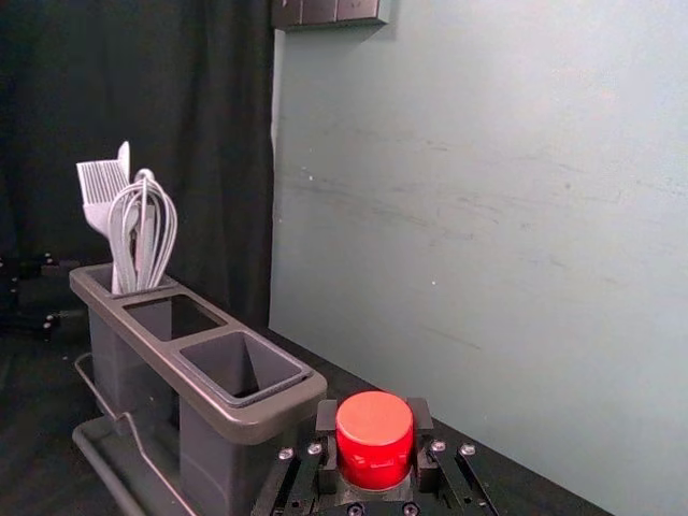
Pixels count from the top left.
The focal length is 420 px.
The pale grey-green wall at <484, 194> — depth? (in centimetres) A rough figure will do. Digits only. 69
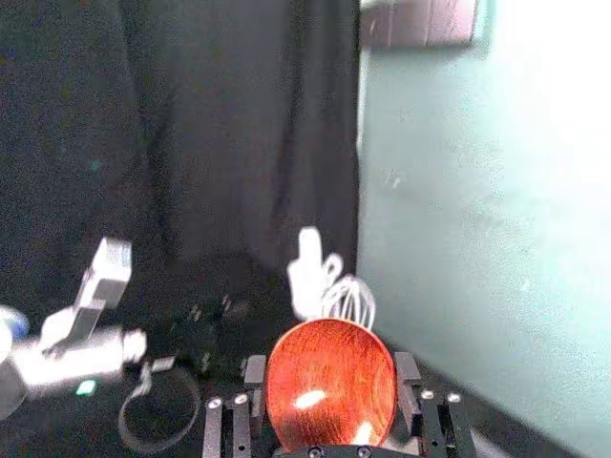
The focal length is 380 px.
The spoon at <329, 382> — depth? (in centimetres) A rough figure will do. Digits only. 16
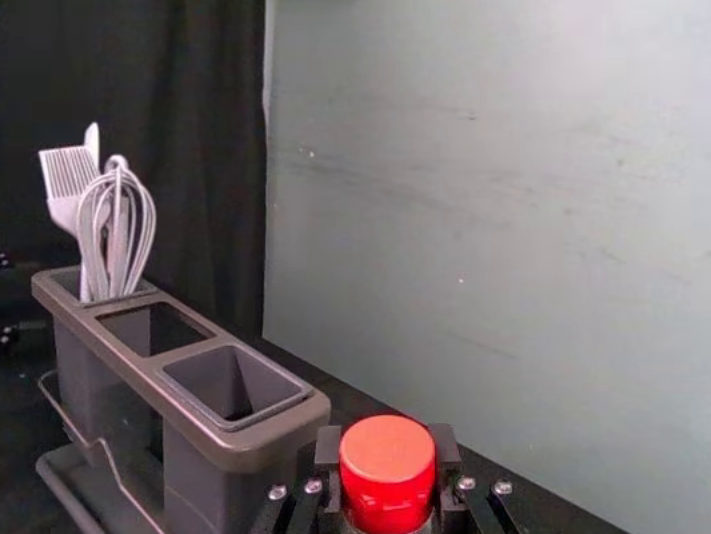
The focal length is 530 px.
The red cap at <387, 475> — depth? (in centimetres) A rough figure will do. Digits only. 12
